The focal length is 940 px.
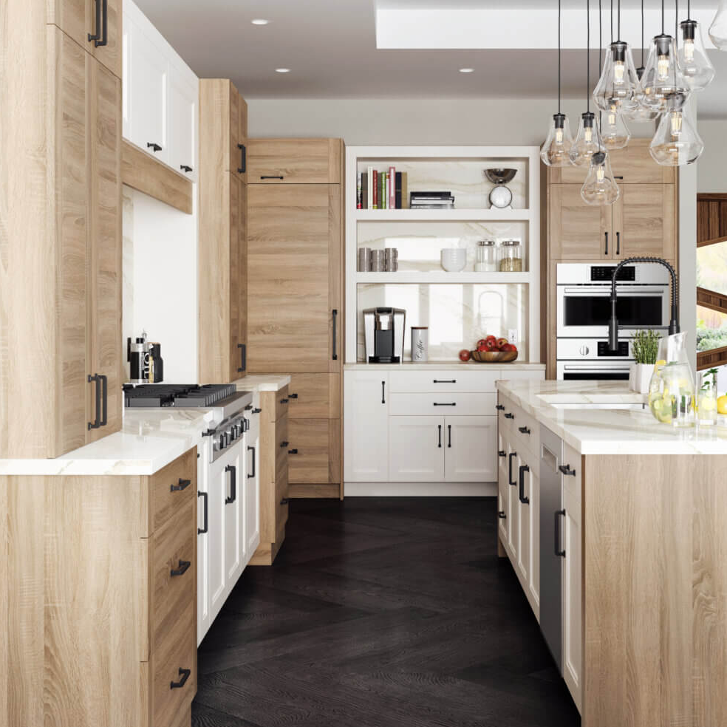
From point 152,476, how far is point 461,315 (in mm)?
4650

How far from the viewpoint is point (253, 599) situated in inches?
164

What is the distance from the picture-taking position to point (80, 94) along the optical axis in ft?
8.07

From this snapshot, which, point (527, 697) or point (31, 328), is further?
point (527, 697)

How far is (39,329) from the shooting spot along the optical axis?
7.57 ft

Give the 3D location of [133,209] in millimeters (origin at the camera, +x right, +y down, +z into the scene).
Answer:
(-1095, -736, 4496)

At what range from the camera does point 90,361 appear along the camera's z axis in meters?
2.58

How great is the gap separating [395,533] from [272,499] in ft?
3.05

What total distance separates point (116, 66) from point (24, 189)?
0.67 m

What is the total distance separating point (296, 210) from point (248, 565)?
2.41 metres

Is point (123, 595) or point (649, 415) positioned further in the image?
point (649, 415)

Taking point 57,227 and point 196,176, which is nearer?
point 57,227

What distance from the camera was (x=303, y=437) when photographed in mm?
6211

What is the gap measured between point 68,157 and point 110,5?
0.64 meters

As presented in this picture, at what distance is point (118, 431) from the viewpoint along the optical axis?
2800mm

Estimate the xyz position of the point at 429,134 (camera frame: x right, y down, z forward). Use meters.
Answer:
(0.47, -1.64, 6.65)

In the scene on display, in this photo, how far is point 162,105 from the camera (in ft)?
12.5

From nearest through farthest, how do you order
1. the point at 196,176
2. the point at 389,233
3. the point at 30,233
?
the point at 30,233
the point at 196,176
the point at 389,233

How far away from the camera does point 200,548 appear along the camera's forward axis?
332cm

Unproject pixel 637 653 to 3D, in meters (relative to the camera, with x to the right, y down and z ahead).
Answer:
(0.75, 0.79, 2.61)

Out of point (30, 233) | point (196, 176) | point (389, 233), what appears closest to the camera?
point (30, 233)

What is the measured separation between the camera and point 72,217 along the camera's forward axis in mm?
2405

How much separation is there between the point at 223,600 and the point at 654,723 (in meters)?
1.79
